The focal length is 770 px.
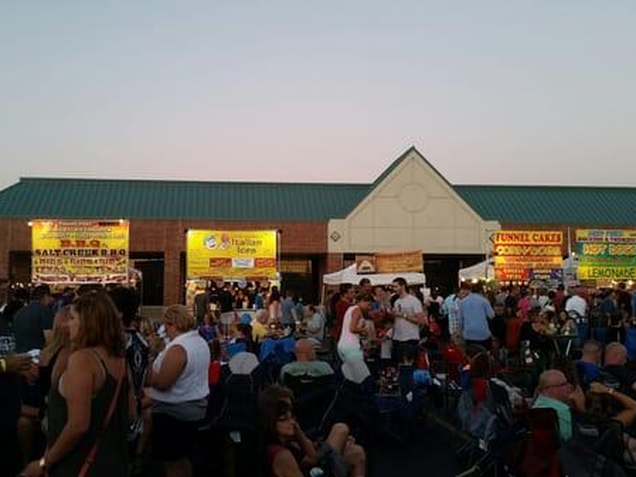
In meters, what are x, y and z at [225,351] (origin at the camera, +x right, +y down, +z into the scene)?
(-1.44, 1.77, 11.99)

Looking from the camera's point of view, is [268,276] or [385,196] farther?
[385,196]

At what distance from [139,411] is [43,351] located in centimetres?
184

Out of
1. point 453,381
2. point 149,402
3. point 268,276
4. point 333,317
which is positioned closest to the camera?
point 149,402

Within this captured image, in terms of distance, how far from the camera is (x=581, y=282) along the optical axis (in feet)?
80.5

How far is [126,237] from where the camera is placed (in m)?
18.7

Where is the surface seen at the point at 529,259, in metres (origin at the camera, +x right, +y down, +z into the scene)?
(6.26, 0.63, 23.27)

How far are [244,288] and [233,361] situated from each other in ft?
54.5

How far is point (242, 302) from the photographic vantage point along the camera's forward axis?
79.0ft

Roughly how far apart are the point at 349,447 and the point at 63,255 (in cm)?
1425

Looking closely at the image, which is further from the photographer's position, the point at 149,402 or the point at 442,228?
the point at 442,228

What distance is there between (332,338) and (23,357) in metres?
12.7

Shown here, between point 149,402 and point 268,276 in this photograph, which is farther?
point 268,276

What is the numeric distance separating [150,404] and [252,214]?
3410 centimetres

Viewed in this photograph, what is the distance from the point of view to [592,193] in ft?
145

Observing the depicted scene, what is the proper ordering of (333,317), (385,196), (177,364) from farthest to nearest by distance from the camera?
1. (385,196)
2. (333,317)
3. (177,364)

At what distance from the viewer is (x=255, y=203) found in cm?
4158

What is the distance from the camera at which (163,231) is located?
37294 millimetres

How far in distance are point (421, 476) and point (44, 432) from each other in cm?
360

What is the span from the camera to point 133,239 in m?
37.0

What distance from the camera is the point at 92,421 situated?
11.4 ft

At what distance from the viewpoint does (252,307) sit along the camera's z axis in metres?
22.7

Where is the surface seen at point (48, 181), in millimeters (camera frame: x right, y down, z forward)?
(-14702, -3096, 41631)
